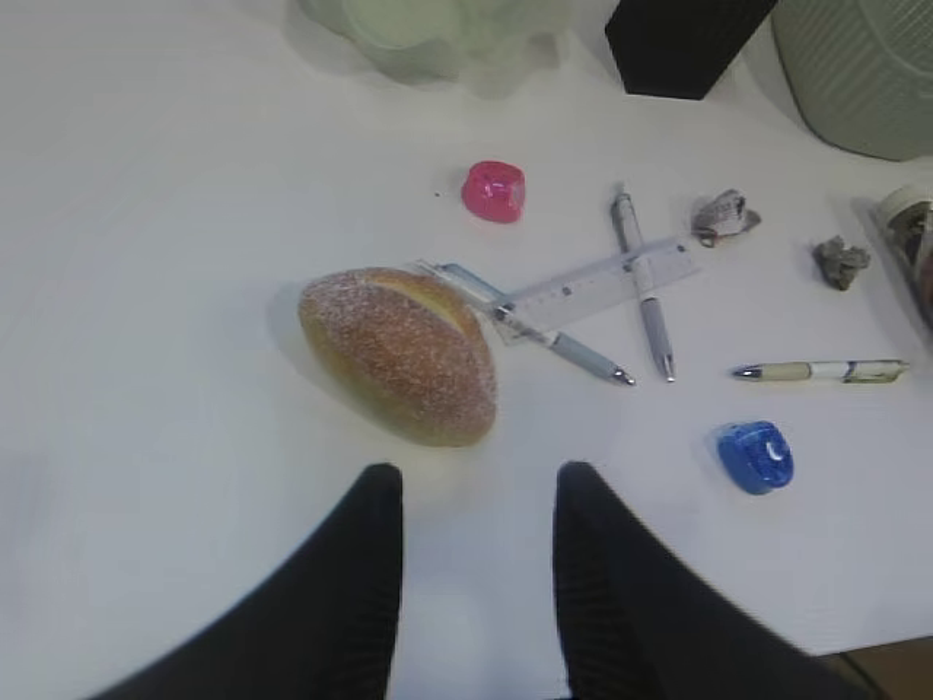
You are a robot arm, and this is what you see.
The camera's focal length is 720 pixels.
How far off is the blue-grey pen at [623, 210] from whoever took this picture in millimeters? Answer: 488
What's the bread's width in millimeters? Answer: 71
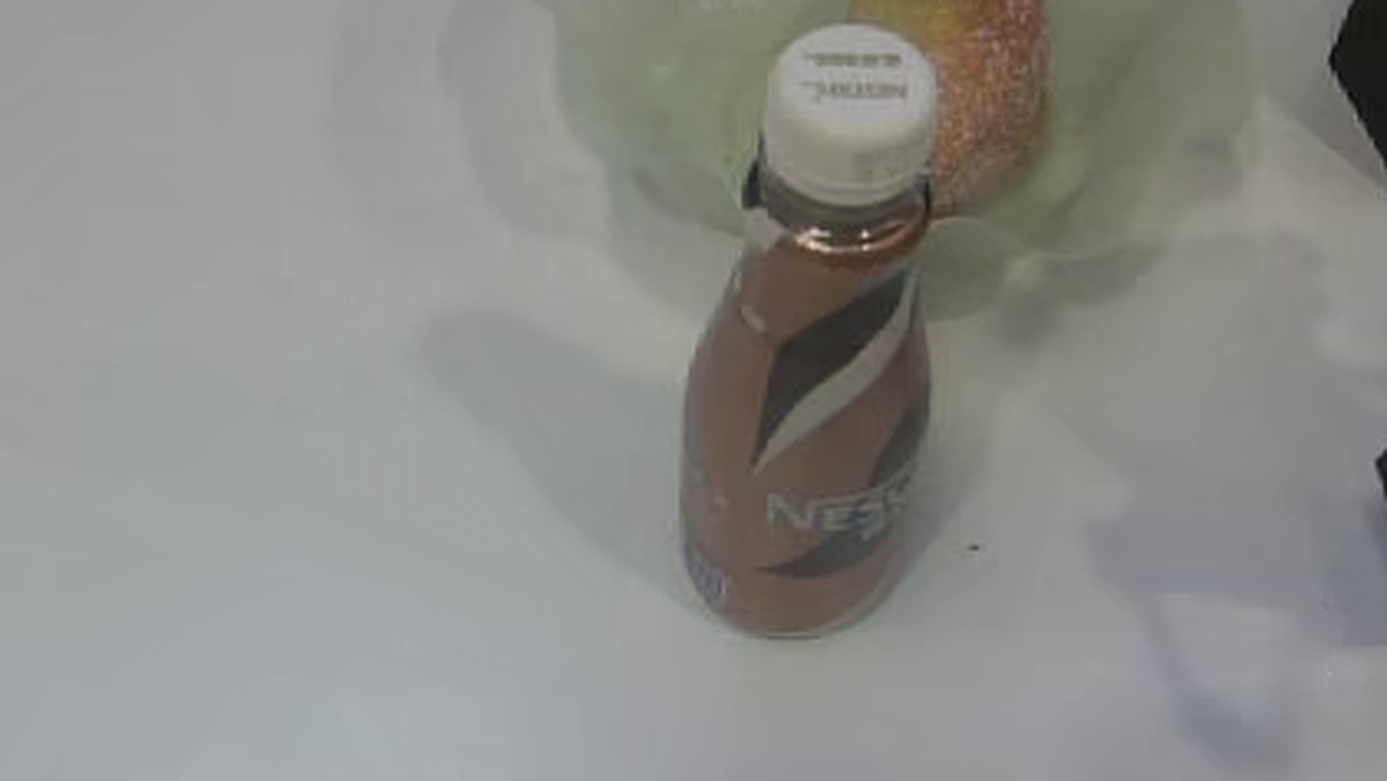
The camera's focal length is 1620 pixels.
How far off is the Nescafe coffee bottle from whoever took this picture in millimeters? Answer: 345
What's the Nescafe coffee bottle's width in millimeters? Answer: 46
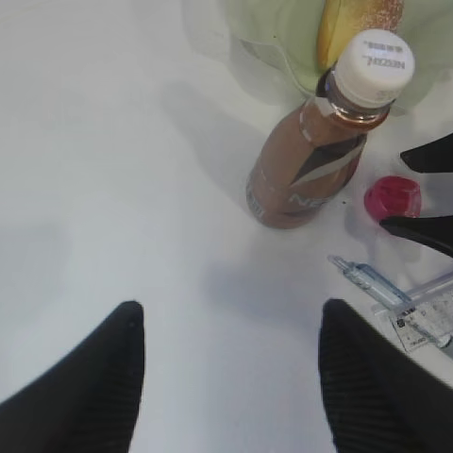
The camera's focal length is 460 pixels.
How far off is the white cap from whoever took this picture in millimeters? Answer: 201
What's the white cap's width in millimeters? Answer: 30
